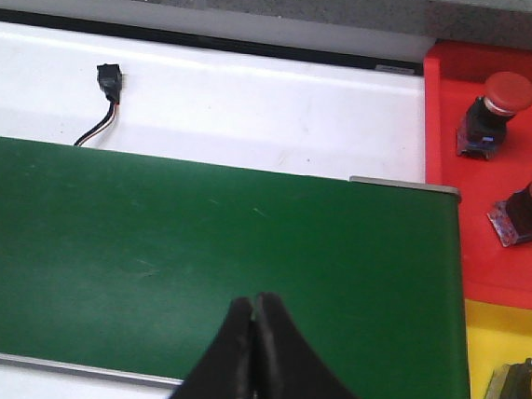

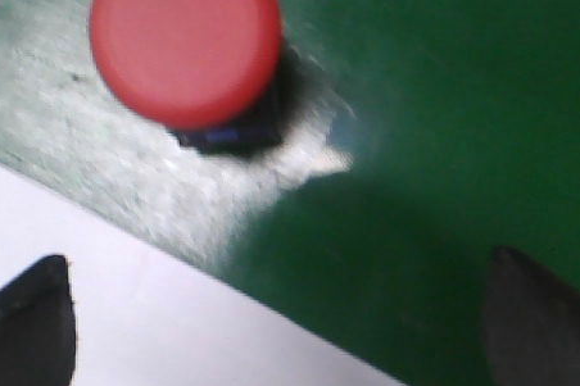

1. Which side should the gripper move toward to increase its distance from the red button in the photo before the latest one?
left
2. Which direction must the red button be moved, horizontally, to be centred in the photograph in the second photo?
right
